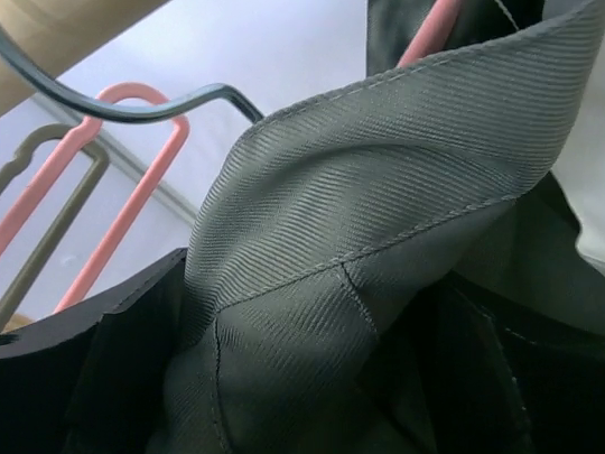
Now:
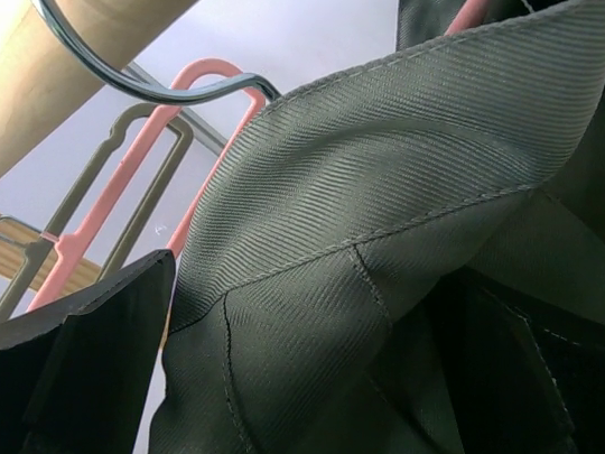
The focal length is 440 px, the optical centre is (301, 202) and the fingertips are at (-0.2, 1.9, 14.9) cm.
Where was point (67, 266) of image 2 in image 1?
out of view
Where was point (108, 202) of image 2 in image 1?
[9, 230]
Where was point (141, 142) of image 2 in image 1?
[51, 166]
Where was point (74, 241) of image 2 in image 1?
out of view
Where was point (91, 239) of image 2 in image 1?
out of view
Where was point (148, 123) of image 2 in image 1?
[60, 146]
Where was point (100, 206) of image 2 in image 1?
out of view
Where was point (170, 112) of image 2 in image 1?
[87, 135]
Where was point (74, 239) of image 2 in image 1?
out of view
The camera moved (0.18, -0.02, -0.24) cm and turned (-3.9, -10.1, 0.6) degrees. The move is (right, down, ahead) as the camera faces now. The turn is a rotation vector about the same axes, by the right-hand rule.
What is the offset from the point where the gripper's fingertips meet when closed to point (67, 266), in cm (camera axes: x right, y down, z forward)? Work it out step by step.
Same point in image 1: out of view, so can't triangulate
Depth ~ 28.6 cm
Right of the camera = (x - centre x) * depth / focal length = (67 - 301) * 28.6 / 440 = -15.2 cm
Down from the camera = (y - centre y) * depth / focal length = (266 - 202) * 28.6 / 440 = 4.2 cm
Offset = (right, down, depth) - fingertips = (-15.2, 4.2, 28.6) - (-0.2, 1.9, 14.9) = (-15.0, 2.3, 13.7) cm
Between the fingers? no
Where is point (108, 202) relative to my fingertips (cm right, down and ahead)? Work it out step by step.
Same point in image 1: (9, 230)
Lens distortion: small
With the camera's turn undone = (9, 230) rotated by (3.9, 10.1, -0.6) degrees = (111, 201)
Parallax in x = 111 - 108 = 3 px, too small to triangulate
Depth ~ 29.5 cm
Right of the camera = (x - centre x) * depth / focal length = (108 - 301) * 29.5 / 440 = -12.9 cm
Down from the camera = (y - centre y) * depth / focal length = (202 - 202) * 29.5 / 440 = 0.0 cm
Offset = (right, down, depth) - fingertips = (-12.9, 0.0, 29.5) - (-0.2, 1.9, 14.9) = (-12.7, -1.9, 14.6) cm
Between the fingers? no
